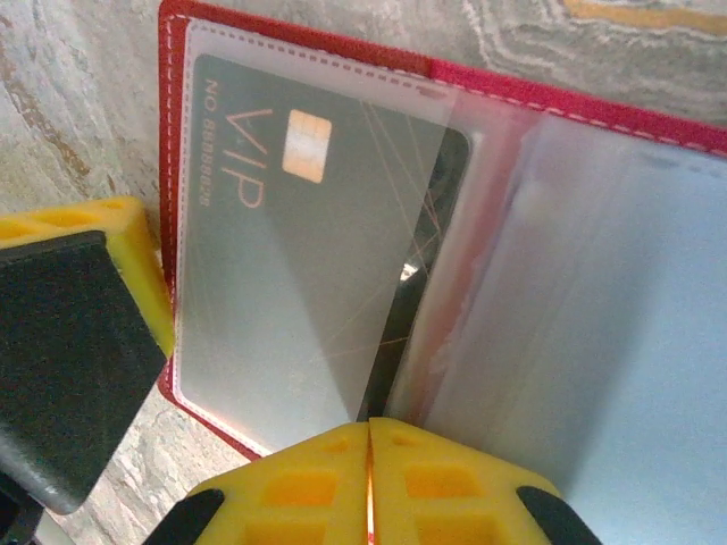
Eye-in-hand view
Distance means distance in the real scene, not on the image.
| point-to-point distance the spot at (537, 65)–the spot at (186, 131) | 73 millimeters |
| point-to-point distance the black VIP credit card seen at (284, 250)–the open red card holder seen at (489, 85) | 52 millimeters |
| point-to-point distance the spot at (492, 185)–the spot at (663, 416) | 45 millimeters |
| point-to-point distance the spot at (38, 215)–the spot at (596, 474) | 120 millimeters |
| depth of the black VIP credit card seen at (284, 250) | 97 millimeters |
| camera-to-open red card holder seen at (489, 85) distance | 67 millimeters |
